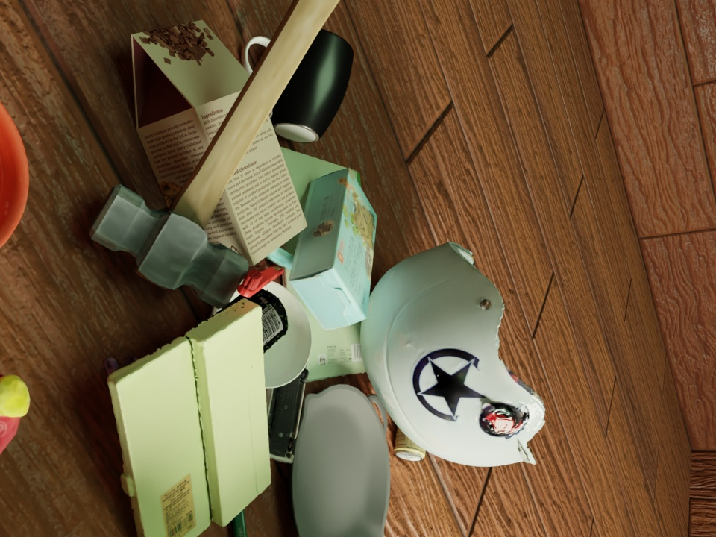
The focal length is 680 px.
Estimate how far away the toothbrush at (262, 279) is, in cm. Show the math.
Edge pixels: (240, 295), (280, 266)
Actual span across the line of sight ≈ 4.4 cm
Span in pixels = √((280 − 240)² + (295 − 266)²) = 49 px
Depth = focal length × actual span ÷ span in pixels = 680 × 4.4 ÷ 49 = 61.1 cm
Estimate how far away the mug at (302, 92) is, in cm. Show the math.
Edge pixels: (320, 30), (320, 138)
Actual span across the line of sight ≈ 11.3 cm
Span in pixels = 138 − 30 = 108 px
Depth = focal length × actual span ÷ span in pixels = 680 × 11.3 ÷ 108 = 71.1 cm
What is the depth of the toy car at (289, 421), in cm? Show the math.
Edge pixels: (304, 369), (289, 463)
Actual span across the line of sight ≈ 9.1 cm
Span in pixels = √((304 − 289)² + (463 − 369)²) = 95 px
Depth = focal length × actual span ÷ span in pixels = 680 × 9.1 ÷ 95 = 65.1 cm
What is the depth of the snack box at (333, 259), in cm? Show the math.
Edge pixels: (343, 168), (326, 330)
Actual span across the line of sight ≈ 16.8 cm
Span in pixels = √((343 − 326)² + (330 − 168)²) = 163 px
Depth = focal length × actual span ÷ span in pixels = 680 × 16.8 ÷ 163 = 70.1 cm
